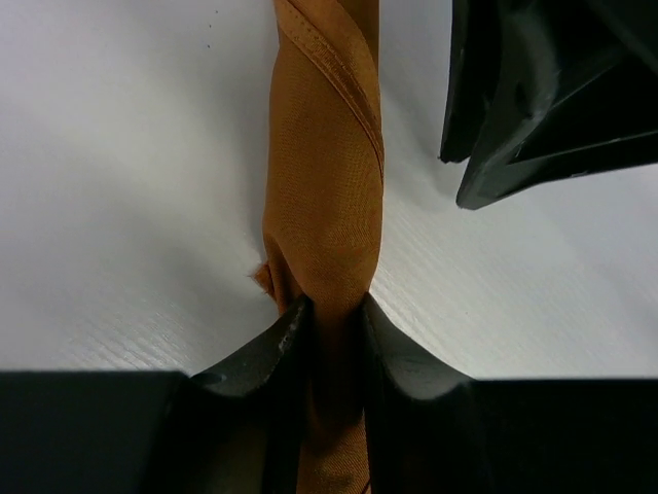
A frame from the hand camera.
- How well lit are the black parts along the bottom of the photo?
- Very dark, with little detail
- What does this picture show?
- A close view of a strip of orange-brown fabric between dark gripper fingers, over a pale surface, with another black object at the upper right.
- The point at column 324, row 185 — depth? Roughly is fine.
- It's about 13cm away.
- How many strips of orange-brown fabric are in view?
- There is one strip of orange-brown fabric.
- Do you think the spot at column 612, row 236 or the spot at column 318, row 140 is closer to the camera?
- Going with the spot at column 318, row 140.
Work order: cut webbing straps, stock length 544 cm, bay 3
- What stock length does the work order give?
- 544 cm
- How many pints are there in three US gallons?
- 24 pints
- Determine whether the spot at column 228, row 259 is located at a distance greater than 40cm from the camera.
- no
